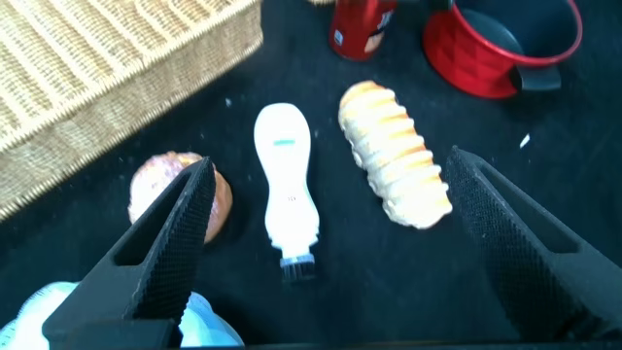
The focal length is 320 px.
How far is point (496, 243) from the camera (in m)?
0.089
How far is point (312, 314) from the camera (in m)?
0.246
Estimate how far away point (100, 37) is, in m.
0.239
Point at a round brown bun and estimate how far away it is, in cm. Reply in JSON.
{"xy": [154, 176], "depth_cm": 22.0}
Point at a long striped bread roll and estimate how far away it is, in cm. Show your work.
Position in the image: (392, 155)
Edge pixels: (352, 87), (433, 224)
Size in the image = sqrt((433 - 352)^2 + (224 - 87)^2) = 159 px
Real size ≈ 14.5 cm
Depth = focal length * real size / size in the image = 320 * 14.5 / 159 = 29.2 cm
